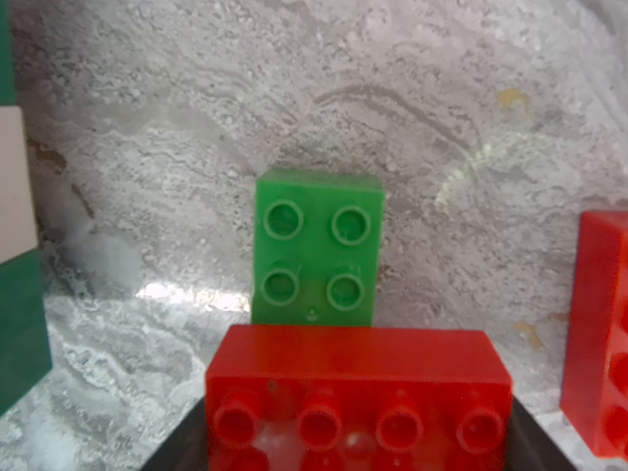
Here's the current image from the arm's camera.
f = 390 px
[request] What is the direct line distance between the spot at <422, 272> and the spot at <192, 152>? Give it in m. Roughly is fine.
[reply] About 0.08 metres apart.
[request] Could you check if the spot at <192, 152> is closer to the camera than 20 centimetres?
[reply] Yes
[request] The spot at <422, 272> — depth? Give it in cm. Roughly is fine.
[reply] About 12 centimetres.
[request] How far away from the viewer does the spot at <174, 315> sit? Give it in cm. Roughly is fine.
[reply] The spot at <174, 315> sits about 13 centimetres away.
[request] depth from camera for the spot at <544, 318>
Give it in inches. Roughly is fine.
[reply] 5 inches.
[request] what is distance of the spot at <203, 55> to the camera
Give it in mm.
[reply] Looks like 107 millimetres.
